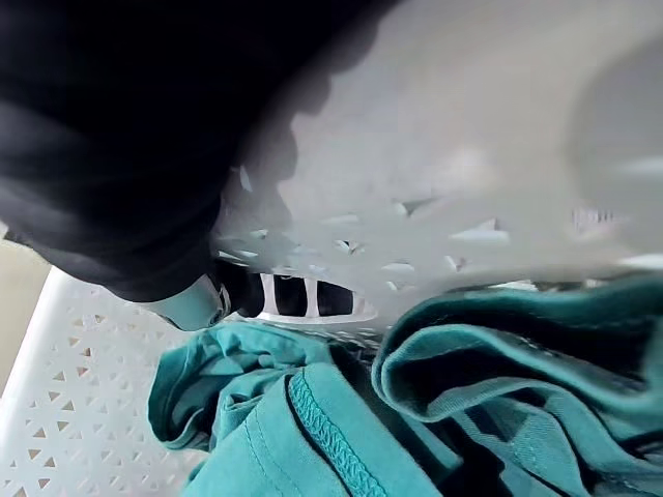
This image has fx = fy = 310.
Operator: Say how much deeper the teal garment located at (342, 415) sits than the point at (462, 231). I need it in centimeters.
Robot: 4.0 centimeters
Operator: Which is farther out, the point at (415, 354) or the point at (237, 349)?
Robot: the point at (237, 349)
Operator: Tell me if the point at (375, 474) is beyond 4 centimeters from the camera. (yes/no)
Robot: yes
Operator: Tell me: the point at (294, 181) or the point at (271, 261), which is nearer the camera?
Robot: the point at (294, 181)
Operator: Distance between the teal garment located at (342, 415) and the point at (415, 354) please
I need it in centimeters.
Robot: 3.5 centimeters
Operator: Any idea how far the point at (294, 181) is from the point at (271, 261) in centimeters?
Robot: 3.7 centimeters
